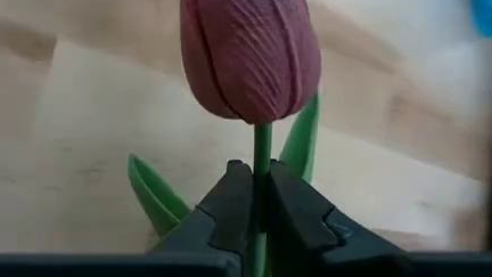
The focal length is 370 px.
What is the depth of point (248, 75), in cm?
8.3
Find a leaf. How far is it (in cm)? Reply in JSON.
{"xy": [300, 147], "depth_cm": 15.5}
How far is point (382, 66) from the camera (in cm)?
20.3
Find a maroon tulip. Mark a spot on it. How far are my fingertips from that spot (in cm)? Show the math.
Where the fingertips would meet: pixel (255, 176), depth ≈ 11.0 cm
Maroon tulip: pixel (252, 56), depth ≈ 8.3 cm
Forward = object depth − fingertip depth = 8.3 − 11.0 = -2.7 cm
Right of the fingertips ≈ -0.3 cm
Down from the fingertips ≈ -3.1 cm
Total distance = √(forward² + right² + down²) = √((-2.7)² + (-0.3)² + (-3.1)²) = 4.1 cm
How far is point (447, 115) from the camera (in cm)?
24.6
